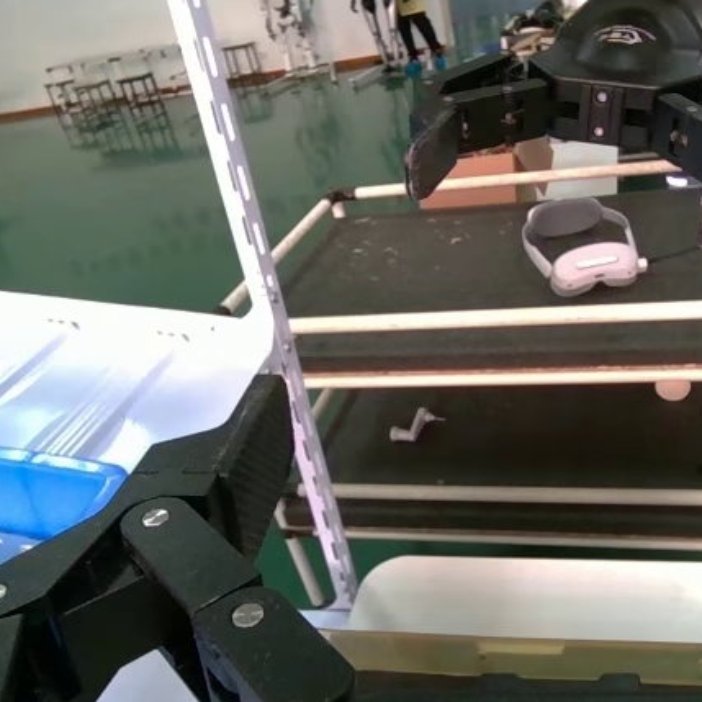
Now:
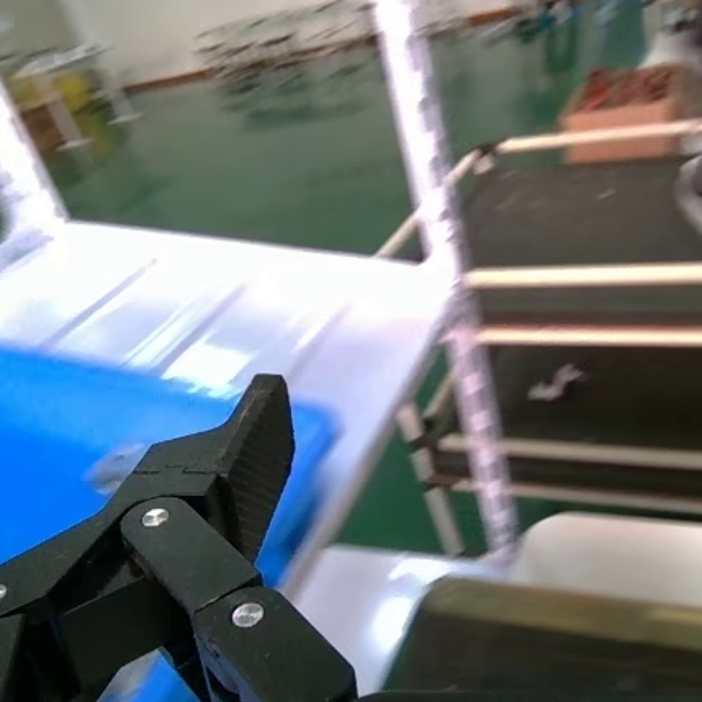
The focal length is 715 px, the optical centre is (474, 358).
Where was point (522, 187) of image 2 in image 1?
[376, 233]
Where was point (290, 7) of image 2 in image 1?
[148, 45]
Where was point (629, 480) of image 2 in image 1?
[485, 517]
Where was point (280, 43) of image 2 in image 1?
[141, 80]
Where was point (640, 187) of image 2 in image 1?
[488, 233]
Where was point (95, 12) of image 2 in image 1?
out of view
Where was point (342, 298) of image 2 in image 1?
[162, 351]
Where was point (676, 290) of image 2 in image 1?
[516, 332]
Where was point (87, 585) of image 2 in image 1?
on the gripper
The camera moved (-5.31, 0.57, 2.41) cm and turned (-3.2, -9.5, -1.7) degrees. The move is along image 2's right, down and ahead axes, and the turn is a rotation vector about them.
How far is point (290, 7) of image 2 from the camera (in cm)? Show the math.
Match in image 1: (148, 45)
Lens distortion: small
Without the rotation = (148, 45) rotated by (3.2, 9.5, 1.7) degrees = (285, 8)
Shift in x = 285 − 290 = -5 px, too small to triangulate
Depth ≈ 550.6 cm
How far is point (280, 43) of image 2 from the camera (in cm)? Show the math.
Match in image 1: (141, 80)
Lens distortion: small
Without the rotation = (141, 80) rotated by (3.2, 9.5, 1.7) degrees = (279, 43)
Shift in x = 279 − 280 = -1 px, too small to triangulate
Depth ≈ 565.8 cm
